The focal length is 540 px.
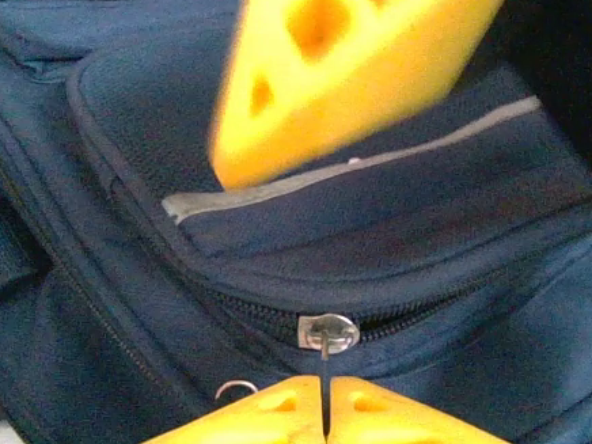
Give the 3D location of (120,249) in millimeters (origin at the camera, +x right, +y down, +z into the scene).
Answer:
(-53, 8, 164)

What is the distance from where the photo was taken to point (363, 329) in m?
0.13

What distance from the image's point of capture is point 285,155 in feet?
0.31

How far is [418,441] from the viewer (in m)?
0.07

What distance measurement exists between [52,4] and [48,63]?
35 mm

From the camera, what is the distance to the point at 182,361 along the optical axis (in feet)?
0.49

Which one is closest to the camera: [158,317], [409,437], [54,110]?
[409,437]

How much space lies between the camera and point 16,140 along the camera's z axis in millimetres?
190

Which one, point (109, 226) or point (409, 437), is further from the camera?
point (109, 226)

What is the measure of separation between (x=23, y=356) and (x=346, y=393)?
0.16 meters

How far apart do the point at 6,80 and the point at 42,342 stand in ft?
0.33

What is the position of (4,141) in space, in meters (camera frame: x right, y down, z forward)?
(-0.102, -0.028, 0.189)

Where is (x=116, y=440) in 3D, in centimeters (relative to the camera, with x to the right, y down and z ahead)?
(-6.0, 7.3, 18.3)

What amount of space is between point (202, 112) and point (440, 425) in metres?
0.13

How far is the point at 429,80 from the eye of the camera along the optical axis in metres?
0.10

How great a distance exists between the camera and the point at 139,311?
156 mm

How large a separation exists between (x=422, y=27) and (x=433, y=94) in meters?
0.02

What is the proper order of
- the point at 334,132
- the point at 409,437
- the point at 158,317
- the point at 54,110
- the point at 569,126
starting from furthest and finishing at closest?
the point at 54,110 > the point at 158,317 > the point at 569,126 > the point at 334,132 > the point at 409,437

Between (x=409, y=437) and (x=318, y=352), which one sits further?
(x=318, y=352)

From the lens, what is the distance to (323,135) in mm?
93

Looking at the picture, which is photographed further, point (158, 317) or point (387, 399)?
point (158, 317)

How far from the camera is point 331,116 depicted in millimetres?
89

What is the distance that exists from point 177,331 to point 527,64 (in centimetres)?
11.3
